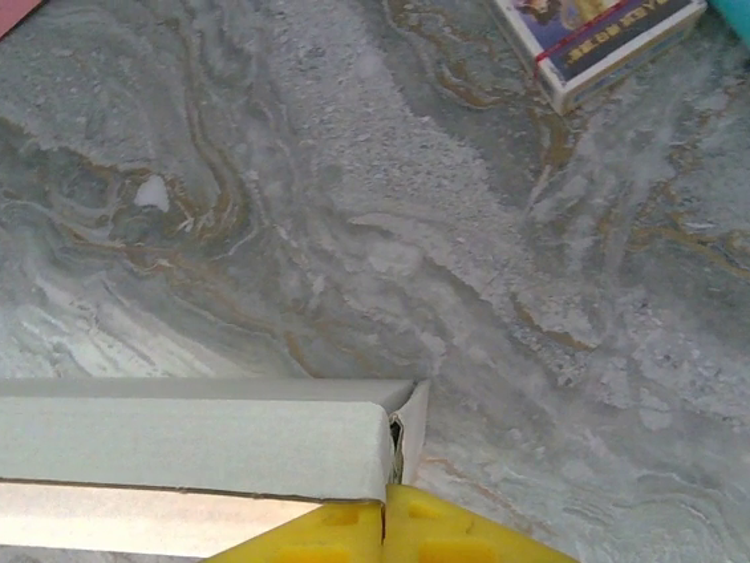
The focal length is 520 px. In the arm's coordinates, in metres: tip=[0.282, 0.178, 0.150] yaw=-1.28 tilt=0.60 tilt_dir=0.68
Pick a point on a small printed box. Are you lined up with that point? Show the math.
Small printed box: pixel (580, 45)
Going straight down, the gripper lands at: (461, 432)
Error right in the picture ≈ 0.055 m
Error up in the picture ≈ 0.152 m
Picture right, in the arm's axes = (cos(yaw), sin(yaw)) = (cos(-1.28), sin(-1.28)) = (0.287, -0.958)
Picture up, in the arm's axes = (-sin(yaw), cos(yaw)) = (0.958, 0.287)
Move = error right × picture right + error up × picture up = 0.055 × (0.287, -0.958) + 0.152 × (0.958, 0.287) = (0.161, -0.009) m
Target = tip + move = (0.282, 0.178) + (0.161, -0.009) = (0.443, 0.169) m
Length of the move = √(0.161² + (-0.009)²) = 0.161 m
Lined up (within 0.02 m)? 0.161 ≥ 0.02, so no
